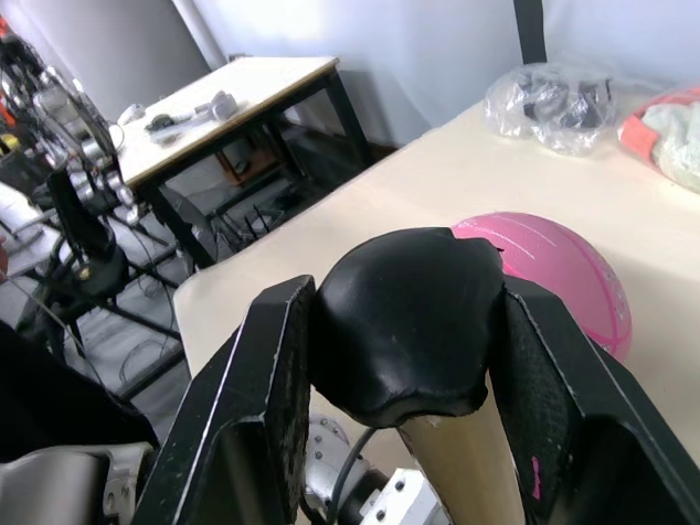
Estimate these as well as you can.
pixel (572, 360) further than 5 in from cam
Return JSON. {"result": false}
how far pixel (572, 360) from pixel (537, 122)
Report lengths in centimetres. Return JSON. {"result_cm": 69.3}
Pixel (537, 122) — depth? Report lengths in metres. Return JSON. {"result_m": 0.664}
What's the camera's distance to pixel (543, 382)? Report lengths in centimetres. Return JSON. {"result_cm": 6.6}
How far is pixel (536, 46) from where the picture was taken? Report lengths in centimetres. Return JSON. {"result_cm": 88.7}
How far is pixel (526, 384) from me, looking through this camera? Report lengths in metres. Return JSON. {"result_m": 0.073}
